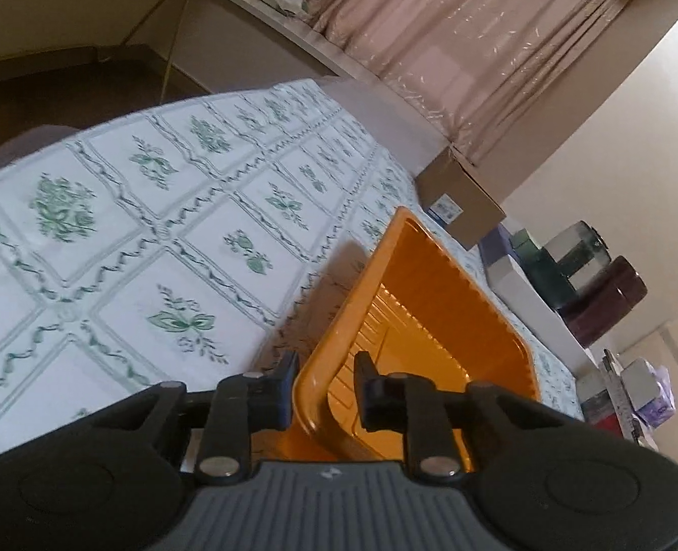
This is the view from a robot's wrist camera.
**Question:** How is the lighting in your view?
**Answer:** Somewhat dim indoor lighting

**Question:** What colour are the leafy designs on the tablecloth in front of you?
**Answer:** The leafy designs on the tablecloth are green.

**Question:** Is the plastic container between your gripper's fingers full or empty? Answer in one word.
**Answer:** Empty

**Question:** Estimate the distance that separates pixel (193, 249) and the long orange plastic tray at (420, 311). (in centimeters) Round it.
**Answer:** 22 cm

